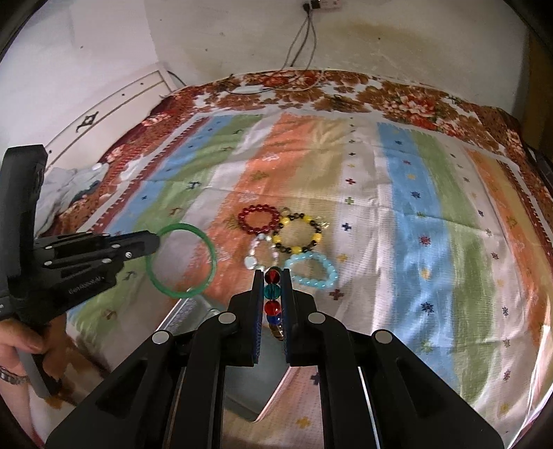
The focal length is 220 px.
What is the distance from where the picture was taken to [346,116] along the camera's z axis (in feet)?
2.02

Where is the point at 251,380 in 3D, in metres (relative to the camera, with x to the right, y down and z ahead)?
(-0.029, 0.182, 0.202)

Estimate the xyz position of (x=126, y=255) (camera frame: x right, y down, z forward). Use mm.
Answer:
(-120, 24, 141)

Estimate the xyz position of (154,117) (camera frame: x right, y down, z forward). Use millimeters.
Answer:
(-600, -534, 844)

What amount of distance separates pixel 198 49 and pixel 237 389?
4.576 ft

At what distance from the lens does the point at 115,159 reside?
2.082ft

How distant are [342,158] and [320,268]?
284mm

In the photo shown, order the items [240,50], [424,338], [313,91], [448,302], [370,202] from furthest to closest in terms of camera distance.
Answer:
[240,50] → [313,91] → [370,202] → [448,302] → [424,338]

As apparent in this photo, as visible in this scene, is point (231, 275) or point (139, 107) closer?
point (231, 275)

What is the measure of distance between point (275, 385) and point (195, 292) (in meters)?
0.14

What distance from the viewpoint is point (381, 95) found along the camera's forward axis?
684 millimetres

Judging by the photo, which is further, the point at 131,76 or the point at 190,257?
the point at 131,76

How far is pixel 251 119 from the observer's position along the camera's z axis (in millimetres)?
667

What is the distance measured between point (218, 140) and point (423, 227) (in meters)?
0.57

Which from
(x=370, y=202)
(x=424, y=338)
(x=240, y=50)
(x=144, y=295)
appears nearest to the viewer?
(x=424, y=338)

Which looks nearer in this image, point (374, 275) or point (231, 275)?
point (374, 275)

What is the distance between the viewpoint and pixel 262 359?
0.714 ft

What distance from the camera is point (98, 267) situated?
0.10 metres

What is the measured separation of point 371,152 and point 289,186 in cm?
23.3

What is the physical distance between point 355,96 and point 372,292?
2.512 feet

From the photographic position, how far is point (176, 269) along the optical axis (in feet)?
1.04

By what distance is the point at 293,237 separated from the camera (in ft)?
1.12

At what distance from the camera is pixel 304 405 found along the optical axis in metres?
0.17
